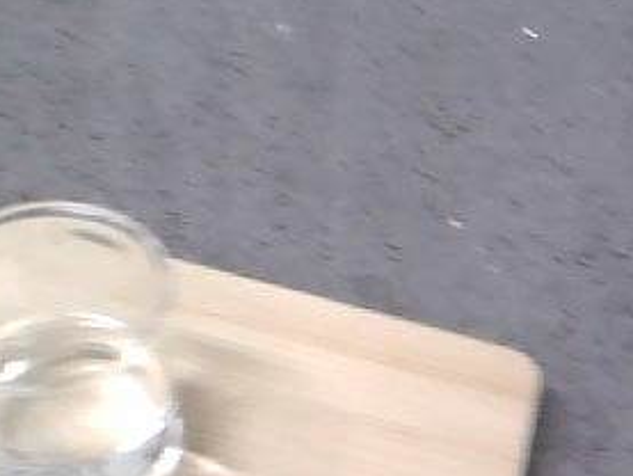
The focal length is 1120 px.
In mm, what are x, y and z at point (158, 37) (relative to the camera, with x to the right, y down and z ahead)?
(-56, -72, 416)

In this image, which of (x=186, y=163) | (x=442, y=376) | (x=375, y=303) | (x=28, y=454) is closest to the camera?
(x=28, y=454)

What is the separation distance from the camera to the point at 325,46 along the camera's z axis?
1.375ft

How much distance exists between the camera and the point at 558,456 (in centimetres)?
30.1

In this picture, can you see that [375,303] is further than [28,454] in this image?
Yes

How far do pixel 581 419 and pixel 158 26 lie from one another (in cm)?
21.4

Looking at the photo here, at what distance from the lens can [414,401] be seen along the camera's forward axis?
0.950 feet

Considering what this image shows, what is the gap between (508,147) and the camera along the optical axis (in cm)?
38.6

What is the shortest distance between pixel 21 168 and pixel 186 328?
0.096m

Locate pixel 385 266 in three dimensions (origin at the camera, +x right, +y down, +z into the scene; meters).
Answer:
(0.021, 0.009, 0.346)

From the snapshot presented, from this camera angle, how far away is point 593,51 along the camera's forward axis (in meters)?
0.428

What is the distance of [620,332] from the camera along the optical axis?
13.08 inches

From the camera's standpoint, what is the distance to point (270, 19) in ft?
1.403

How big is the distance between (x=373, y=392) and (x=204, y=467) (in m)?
0.047

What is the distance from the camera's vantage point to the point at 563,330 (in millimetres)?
331

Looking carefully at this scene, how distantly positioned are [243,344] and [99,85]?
0.135 m

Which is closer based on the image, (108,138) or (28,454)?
(28,454)

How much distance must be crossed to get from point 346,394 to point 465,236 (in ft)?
0.285

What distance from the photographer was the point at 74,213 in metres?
0.251

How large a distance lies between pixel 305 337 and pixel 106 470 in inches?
2.48

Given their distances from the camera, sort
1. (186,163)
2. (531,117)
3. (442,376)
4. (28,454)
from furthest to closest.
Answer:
(531,117) → (186,163) → (442,376) → (28,454)

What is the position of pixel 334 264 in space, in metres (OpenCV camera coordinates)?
(0.006, 0.008, 0.345)

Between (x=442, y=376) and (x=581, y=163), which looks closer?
(x=442, y=376)
